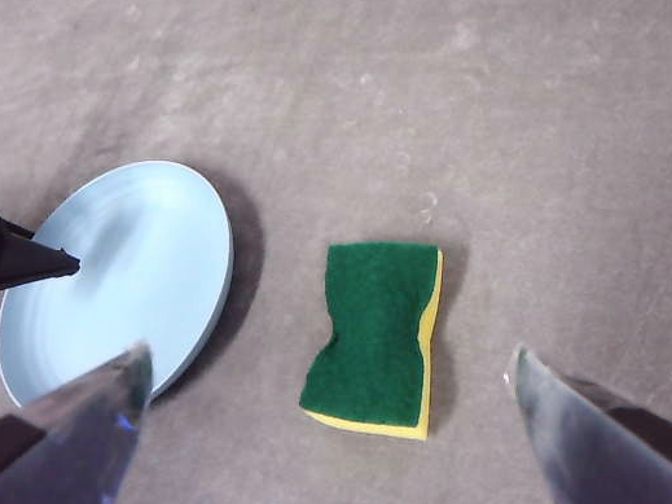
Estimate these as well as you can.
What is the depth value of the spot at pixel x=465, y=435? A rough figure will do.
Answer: Somewhere near 307 millimeters.
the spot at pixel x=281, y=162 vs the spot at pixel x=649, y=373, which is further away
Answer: The spot at pixel x=281, y=162 is the farther one.
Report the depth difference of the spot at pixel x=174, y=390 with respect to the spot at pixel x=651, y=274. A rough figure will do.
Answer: Around 88 millimeters deeper.
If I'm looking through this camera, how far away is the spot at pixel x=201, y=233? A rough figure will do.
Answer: The camera is 422 millimeters from the spot at pixel x=201, y=233.
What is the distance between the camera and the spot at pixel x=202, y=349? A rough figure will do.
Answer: The camera is 395 millimeters from the spot at pixel x=202, y=349.
